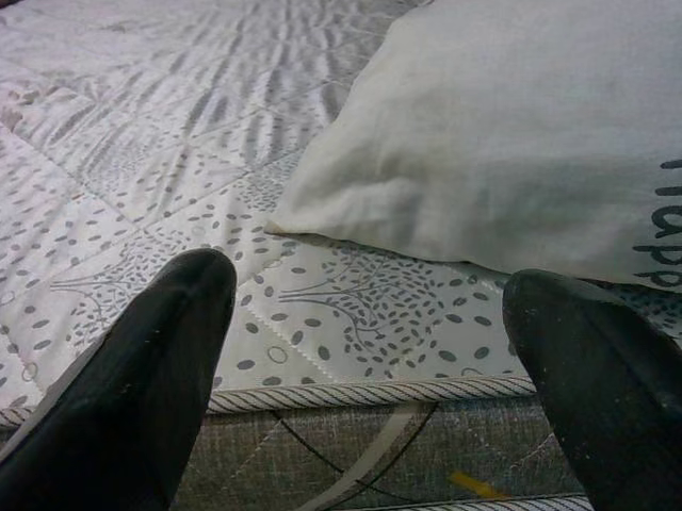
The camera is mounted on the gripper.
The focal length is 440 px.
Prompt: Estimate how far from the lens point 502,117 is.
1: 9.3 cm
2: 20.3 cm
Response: 2

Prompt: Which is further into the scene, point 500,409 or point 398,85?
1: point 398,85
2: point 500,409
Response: 1

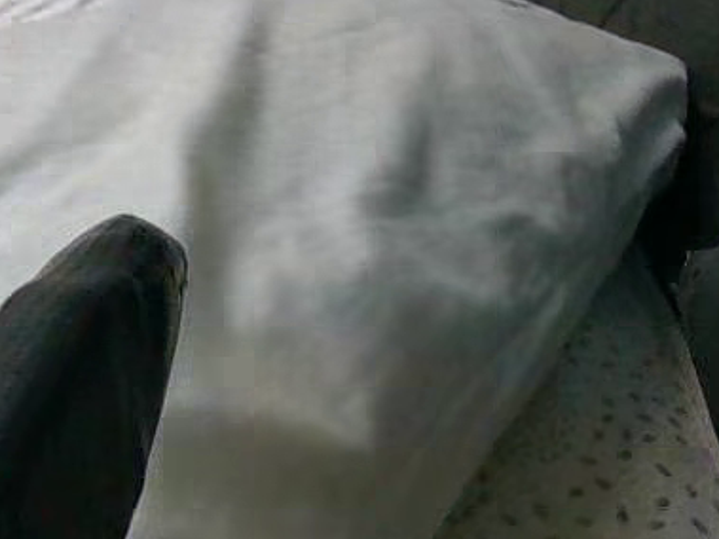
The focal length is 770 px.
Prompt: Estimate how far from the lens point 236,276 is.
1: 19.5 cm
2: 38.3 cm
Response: 1

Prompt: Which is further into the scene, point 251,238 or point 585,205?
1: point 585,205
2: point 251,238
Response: 1

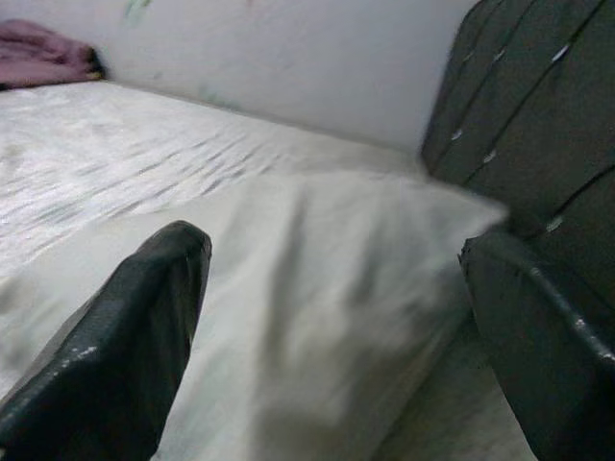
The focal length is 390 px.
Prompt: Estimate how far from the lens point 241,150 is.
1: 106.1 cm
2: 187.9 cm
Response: 1

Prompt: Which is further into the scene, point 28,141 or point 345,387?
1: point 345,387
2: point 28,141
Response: 2

